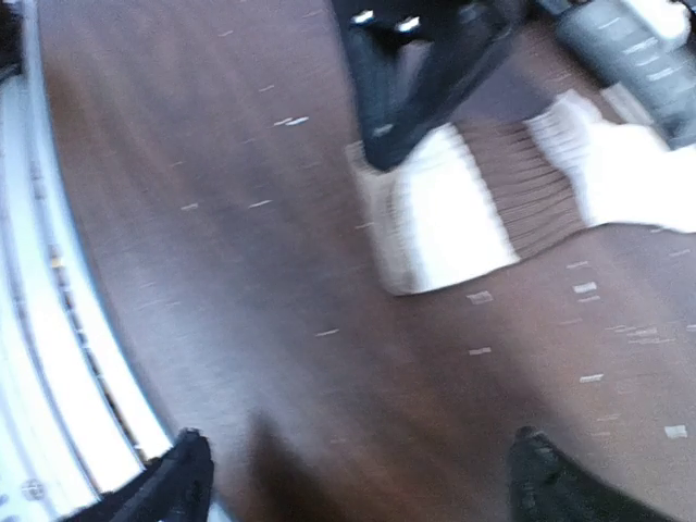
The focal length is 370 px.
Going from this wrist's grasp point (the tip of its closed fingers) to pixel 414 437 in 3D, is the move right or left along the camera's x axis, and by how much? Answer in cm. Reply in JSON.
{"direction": "right", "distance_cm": 2.2}

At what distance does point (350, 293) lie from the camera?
151 mm

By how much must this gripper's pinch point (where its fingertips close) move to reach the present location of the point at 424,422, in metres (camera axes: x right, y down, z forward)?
(0.026, 0.010, 0.041)

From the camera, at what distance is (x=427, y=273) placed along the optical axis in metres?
0.16

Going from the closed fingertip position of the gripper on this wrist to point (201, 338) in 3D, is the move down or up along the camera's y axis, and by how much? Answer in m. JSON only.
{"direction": "up", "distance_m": 0.022}

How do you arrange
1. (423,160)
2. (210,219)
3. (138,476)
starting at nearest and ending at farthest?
(138,476) → (210,219) → (423,160)

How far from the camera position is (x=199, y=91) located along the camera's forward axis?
0.616 feet

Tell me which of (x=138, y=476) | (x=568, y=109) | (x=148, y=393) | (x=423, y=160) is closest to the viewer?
(x=138, y=476)

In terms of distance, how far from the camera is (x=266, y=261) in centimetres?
15.3

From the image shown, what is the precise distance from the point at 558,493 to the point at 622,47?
0.12 metres

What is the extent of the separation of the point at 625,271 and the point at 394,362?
14.2 centimetres

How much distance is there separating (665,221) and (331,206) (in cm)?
21.9

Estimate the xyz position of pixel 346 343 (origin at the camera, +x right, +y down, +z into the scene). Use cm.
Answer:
(-0.3, 3.3, 14.3)

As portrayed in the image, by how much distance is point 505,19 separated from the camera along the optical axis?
113 mm

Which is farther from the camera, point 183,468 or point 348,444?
point 348,444

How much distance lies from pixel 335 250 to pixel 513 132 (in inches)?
5.10

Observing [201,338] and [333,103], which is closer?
[201,338]

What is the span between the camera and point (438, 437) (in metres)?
0.13

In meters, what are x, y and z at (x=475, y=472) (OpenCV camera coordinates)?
(0.049, 0.087, 0.127)

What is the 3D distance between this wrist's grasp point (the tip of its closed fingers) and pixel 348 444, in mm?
40

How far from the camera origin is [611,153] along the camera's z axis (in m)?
0.20

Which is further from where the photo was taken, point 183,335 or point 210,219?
point 210,219

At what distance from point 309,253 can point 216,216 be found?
46mm

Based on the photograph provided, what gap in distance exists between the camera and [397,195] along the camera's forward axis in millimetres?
170

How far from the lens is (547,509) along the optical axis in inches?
2.86

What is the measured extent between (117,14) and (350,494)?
37.4 cm

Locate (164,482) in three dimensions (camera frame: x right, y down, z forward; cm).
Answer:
(-4.6, 5.4, 7.0)
